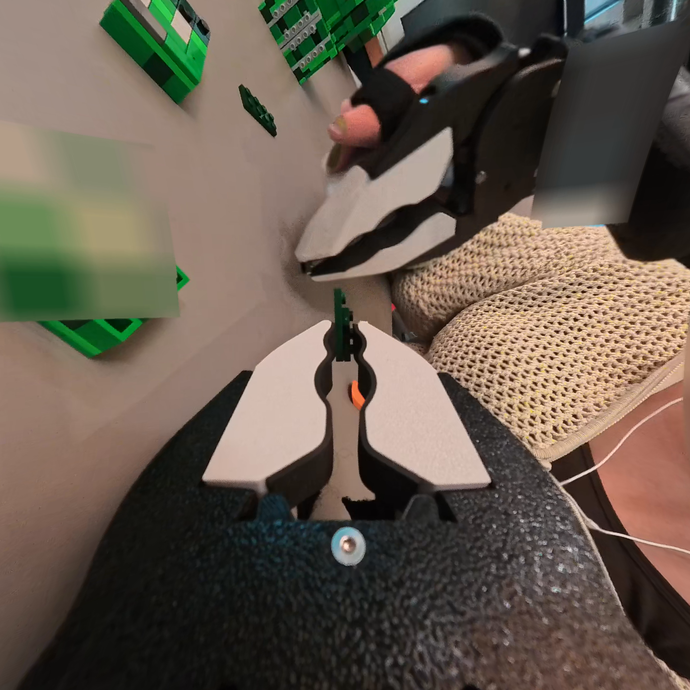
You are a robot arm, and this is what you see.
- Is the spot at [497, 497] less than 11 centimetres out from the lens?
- Yes.
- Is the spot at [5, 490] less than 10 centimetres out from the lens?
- Yes.
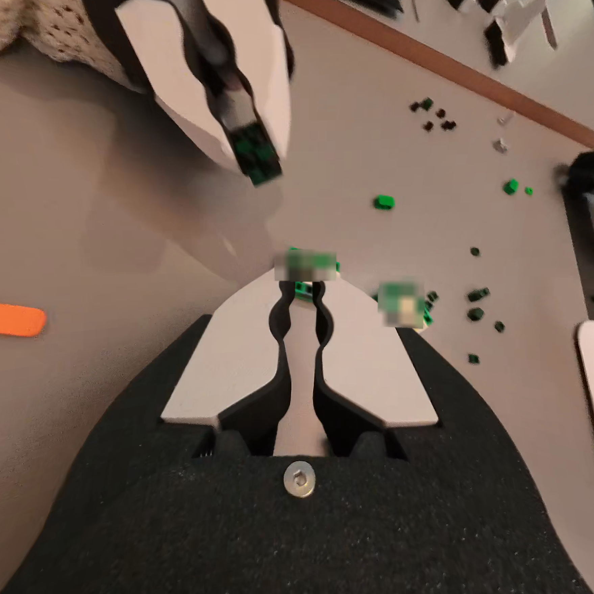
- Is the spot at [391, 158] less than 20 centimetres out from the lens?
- No.
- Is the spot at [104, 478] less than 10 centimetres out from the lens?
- Yes.
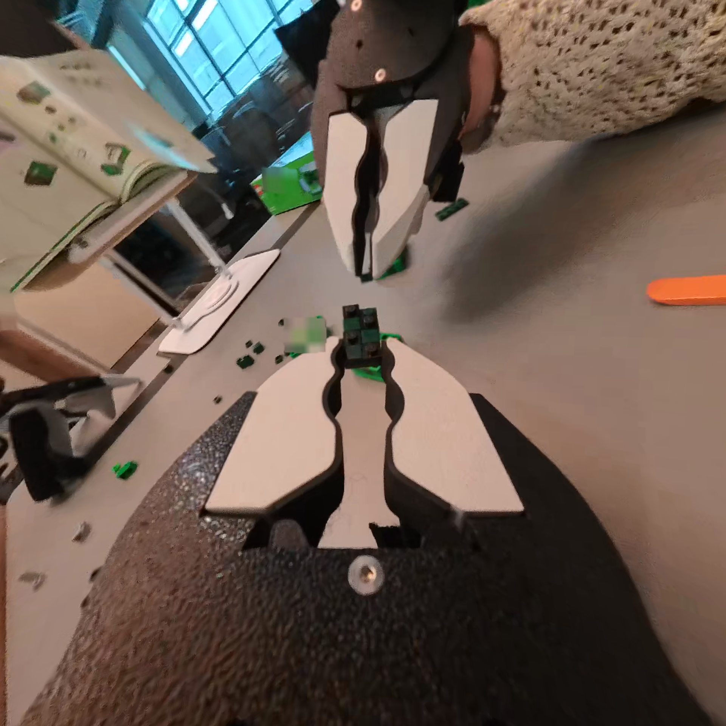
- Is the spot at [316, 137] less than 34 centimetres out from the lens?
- Yes.
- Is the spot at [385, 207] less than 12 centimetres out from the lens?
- No.
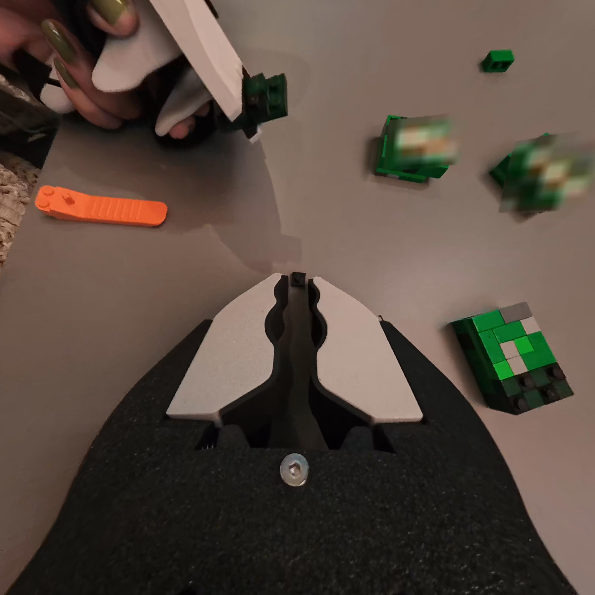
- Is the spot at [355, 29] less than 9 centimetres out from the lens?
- No.
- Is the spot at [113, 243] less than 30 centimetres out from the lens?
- Yes.
